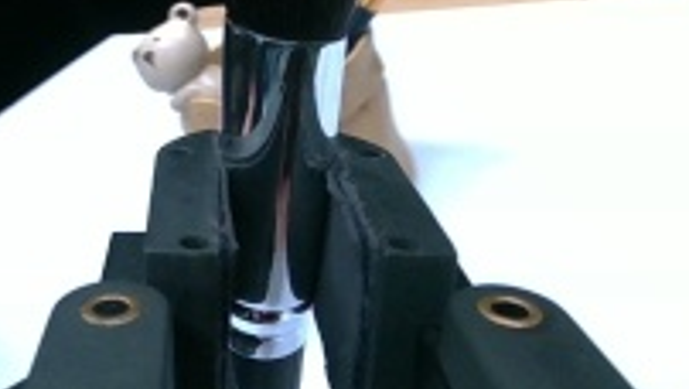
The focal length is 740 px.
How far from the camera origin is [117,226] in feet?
1.168

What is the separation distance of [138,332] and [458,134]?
0.949ft

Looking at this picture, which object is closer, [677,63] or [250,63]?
[250,63]

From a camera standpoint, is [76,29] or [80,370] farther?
[76,29]

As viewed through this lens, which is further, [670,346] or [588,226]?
[588,226]

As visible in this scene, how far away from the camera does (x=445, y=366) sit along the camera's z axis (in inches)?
2.93

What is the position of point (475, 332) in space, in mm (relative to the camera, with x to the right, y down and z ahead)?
(11, 12, 71)

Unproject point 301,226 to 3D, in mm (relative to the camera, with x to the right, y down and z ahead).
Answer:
(-6, 4, 92)

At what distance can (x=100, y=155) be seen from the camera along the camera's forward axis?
436 mm

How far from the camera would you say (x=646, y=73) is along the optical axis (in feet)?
1.124

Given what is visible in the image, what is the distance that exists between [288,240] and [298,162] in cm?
1.0

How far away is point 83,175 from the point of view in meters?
0.417

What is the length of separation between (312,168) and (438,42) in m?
0.353

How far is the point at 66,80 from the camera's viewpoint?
0.579 m

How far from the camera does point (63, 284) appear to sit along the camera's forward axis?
326 millimetres

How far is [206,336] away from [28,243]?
330 mm

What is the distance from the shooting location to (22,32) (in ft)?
3.667

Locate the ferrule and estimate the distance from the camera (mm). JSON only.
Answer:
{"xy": [267, 206], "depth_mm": 90}
